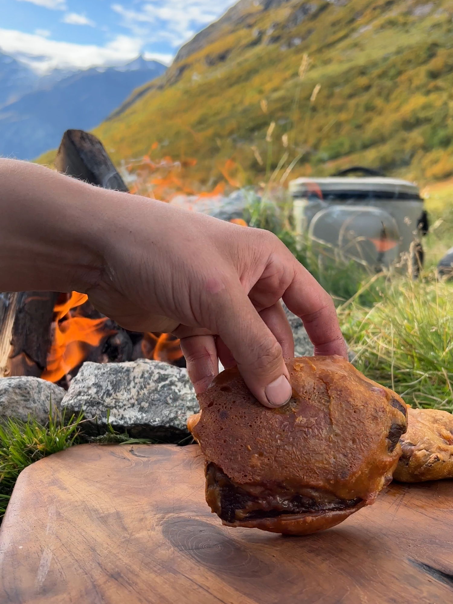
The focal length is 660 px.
(1) How wide should I open the fingers to get around the crispy cheese crust at pixel (299, 447)? Report lengths in centimetres.
Solution: about 11.6 cm
(2) Which is at less depth: the gray rock at pixel (134, 398) or the steak patty?
Solution: the steak patty
